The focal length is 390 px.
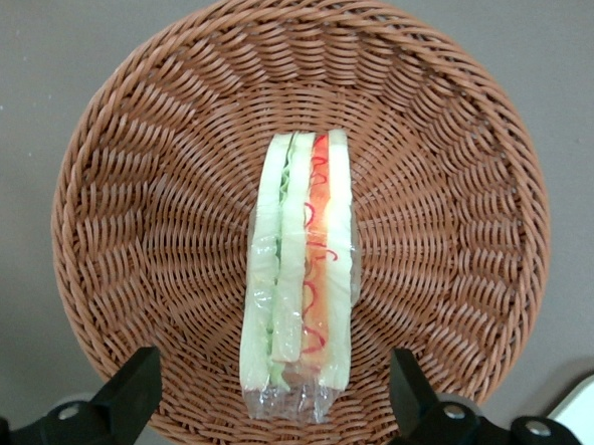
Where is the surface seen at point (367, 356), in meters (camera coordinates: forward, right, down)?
(0.276, 0.051, 0.096)

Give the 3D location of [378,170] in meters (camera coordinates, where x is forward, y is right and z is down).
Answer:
(0.256, 0.054, -0.034)

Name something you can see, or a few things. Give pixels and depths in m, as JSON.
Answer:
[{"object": "round reddish-brown wicker basket", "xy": [455, 196], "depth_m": 0.257}, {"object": "wrapped triangular white-bread sandwich", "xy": [300, 274], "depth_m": 0.176}]

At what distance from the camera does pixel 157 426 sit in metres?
0.24

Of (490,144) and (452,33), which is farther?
(452,33)

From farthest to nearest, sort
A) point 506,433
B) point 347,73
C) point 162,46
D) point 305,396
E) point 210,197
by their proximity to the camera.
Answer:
point 210,197 → point 347,73 → point 162,46 → point 305,396 → point 506,433

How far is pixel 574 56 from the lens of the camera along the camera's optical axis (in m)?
0.26

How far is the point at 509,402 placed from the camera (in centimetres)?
29.0

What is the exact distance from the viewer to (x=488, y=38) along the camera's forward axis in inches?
10.18

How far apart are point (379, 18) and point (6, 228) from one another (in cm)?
29.5

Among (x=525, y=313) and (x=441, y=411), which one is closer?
(x=441, y=411)

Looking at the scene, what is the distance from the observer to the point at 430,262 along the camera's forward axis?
26.3cm

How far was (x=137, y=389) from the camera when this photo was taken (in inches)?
5.05

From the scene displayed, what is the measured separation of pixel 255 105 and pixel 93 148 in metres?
0.10

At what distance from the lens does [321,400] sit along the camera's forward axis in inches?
6.32

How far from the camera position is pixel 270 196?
198 millimetres

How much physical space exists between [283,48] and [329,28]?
31 millimetres

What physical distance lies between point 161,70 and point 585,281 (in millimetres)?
318
